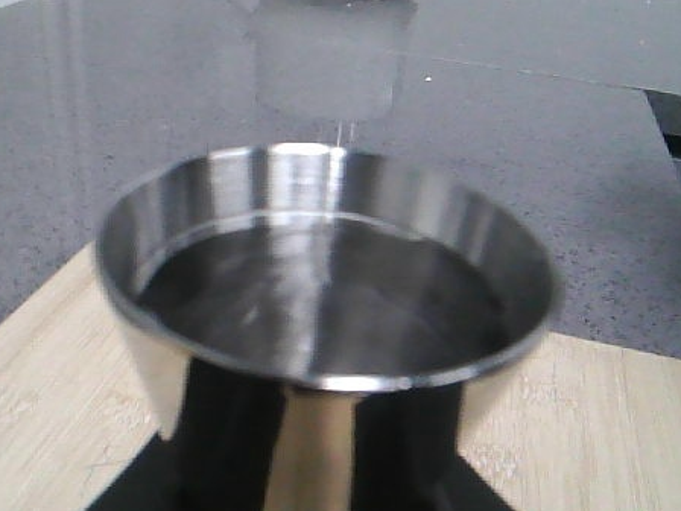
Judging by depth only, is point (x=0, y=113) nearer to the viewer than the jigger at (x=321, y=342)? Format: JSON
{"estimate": false}
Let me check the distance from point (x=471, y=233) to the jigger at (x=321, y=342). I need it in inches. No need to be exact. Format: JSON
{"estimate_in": 1}
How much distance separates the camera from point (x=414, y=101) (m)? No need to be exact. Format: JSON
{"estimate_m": 0.62}
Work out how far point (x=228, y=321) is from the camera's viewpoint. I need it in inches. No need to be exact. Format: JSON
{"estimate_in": 4}
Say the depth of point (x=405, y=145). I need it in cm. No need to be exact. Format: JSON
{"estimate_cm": 53}
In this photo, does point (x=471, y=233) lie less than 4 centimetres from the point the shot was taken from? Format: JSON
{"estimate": false}
